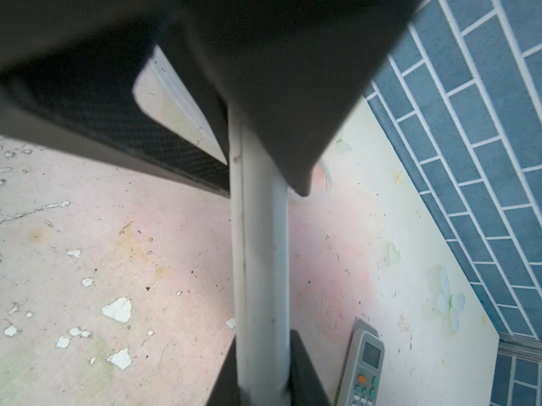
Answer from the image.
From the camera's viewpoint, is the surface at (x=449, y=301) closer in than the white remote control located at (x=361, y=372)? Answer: no
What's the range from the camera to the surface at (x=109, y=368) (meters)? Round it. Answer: 0.17 m
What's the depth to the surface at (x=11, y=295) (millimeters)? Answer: 150 mm
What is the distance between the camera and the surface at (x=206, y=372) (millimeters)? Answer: 204 mm
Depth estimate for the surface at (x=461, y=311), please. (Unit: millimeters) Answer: 468 mm
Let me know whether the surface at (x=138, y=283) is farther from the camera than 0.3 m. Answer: no
